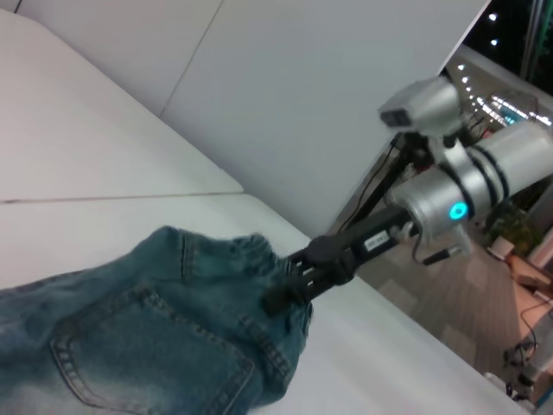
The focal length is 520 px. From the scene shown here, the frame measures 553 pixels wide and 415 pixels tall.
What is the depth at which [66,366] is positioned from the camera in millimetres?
316

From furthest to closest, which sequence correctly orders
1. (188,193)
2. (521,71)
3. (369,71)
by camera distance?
(521,71)
(369,71)
(188,193)

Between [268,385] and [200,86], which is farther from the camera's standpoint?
[200,86]

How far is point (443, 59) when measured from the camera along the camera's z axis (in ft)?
2.601

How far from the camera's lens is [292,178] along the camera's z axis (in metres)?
0.887

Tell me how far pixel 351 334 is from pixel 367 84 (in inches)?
16.30

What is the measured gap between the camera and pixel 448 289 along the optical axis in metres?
3.609

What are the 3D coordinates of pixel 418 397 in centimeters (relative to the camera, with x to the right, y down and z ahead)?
(15.9, 20.1, 57.1)

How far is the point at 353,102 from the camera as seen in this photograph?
33.28 inches

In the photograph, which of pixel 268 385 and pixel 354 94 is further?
pixel 354 94

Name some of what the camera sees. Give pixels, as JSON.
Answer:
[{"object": "waistband", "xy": [246, 251]}]

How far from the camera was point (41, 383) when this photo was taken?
0.299 m

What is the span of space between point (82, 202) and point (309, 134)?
0.444 m

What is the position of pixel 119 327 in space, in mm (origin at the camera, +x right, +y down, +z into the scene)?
(-103, 80, 362)

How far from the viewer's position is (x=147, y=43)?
0.985 meters

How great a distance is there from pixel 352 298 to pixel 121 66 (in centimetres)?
63.3

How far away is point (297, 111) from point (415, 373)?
0.457m

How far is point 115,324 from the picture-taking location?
362 millimetres
